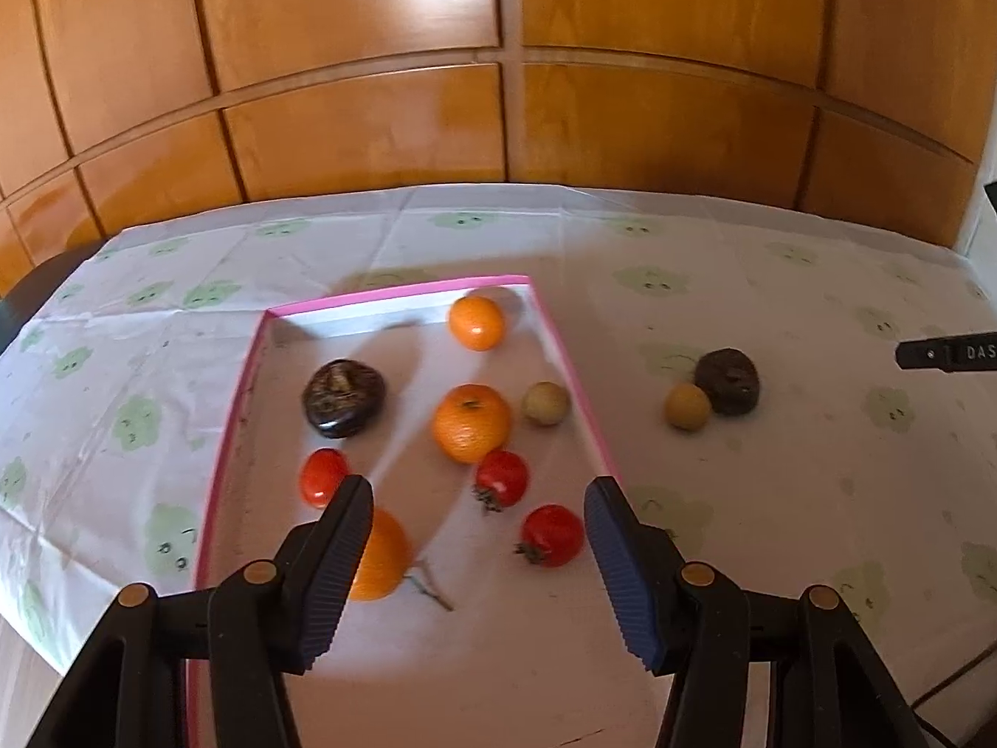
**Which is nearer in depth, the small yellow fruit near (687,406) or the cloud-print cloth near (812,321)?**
The small yellow fruit.

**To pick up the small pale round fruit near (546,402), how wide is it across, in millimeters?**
26mm.

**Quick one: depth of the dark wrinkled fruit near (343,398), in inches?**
9in.

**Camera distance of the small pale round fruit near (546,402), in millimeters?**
231mm.

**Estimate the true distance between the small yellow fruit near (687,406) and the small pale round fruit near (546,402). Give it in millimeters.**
80mm.

